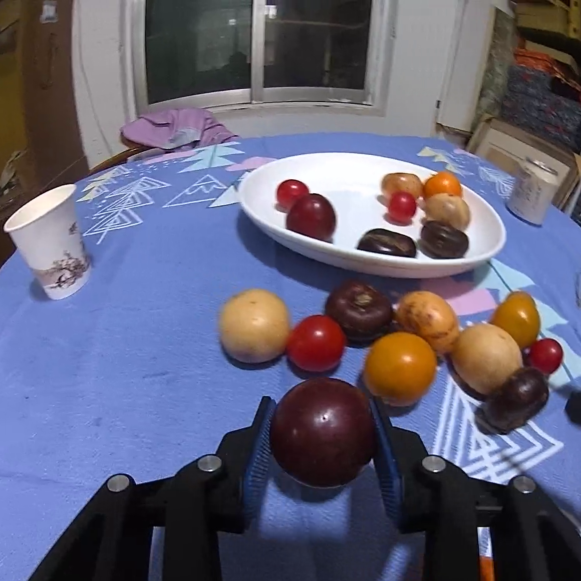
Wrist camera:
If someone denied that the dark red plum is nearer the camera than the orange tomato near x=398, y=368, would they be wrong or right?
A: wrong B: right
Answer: A: wrong
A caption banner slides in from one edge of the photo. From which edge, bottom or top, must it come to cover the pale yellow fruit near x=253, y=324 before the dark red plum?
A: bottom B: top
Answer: B: top
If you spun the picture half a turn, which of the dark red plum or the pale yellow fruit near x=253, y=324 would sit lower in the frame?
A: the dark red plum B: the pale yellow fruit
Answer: B: the pale yellow fruit
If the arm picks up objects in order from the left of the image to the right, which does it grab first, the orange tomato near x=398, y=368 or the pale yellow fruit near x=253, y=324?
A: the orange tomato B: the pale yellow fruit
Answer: B: the pale yellow fruit
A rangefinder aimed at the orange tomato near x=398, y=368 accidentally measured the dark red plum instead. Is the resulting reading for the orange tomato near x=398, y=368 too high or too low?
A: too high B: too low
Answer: B: too low
